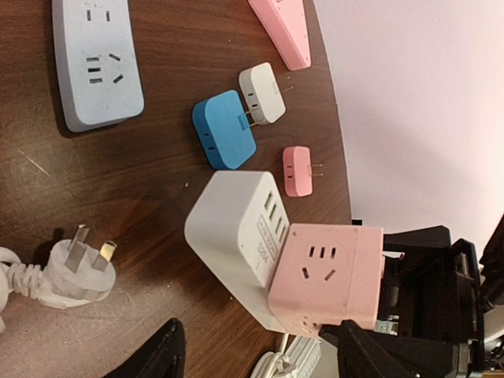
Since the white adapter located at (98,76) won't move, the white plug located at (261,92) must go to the left in the image to meet it.
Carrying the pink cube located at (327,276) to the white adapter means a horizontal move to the left in the frame.
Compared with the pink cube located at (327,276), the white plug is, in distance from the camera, farther.
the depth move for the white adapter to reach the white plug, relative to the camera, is farther
